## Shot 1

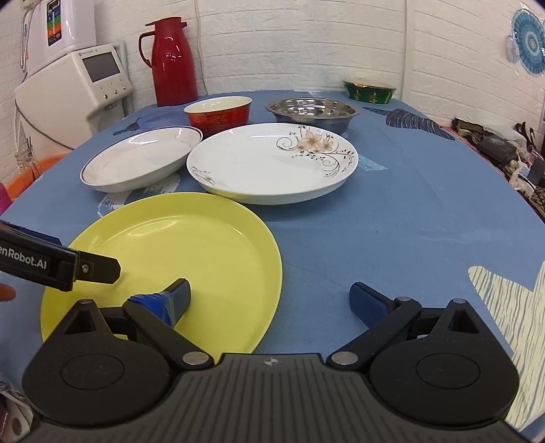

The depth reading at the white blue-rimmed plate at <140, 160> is 0.32 m.
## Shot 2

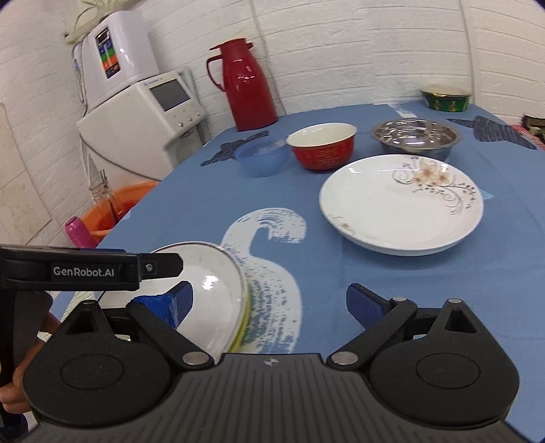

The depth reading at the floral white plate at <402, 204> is 0.26 m.
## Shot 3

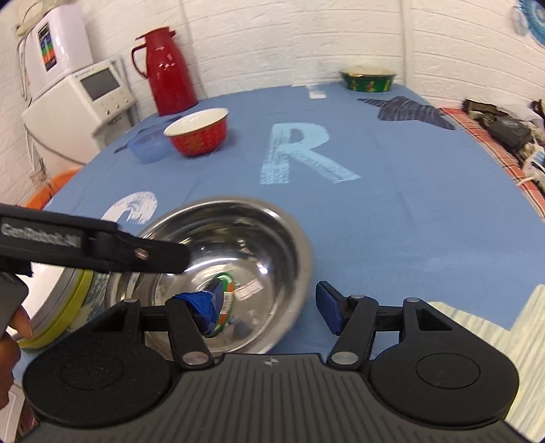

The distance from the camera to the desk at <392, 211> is 0.23 m.
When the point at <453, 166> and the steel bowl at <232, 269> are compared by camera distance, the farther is the point at <453, 166>.
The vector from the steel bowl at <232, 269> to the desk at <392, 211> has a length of 0.16 m.
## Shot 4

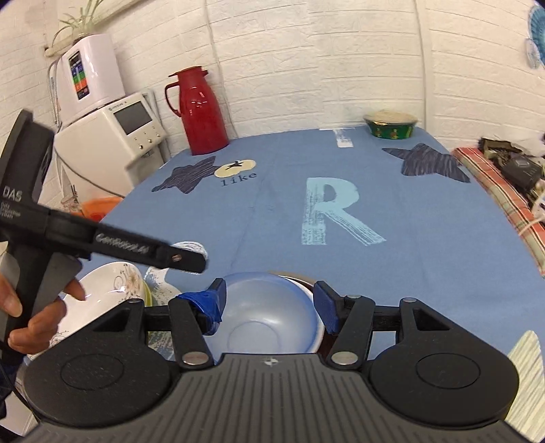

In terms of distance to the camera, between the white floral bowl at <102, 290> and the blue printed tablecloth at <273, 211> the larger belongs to the blue printed tablecloth.
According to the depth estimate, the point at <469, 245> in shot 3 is 0.18 m from the camera.
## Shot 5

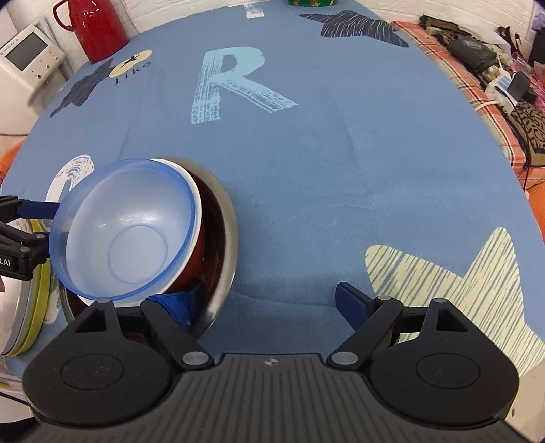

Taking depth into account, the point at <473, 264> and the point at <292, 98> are 0.24 m apart.
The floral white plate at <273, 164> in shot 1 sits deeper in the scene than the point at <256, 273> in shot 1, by 0.13 m.
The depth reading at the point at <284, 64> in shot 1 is 0.70 m.
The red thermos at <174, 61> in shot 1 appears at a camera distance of 0.61 m.
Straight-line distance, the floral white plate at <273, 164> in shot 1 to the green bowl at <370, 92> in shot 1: 0.48 m.
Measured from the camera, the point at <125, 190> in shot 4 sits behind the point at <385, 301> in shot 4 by 0.57 m.
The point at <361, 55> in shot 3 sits 0.62 m from the camera.
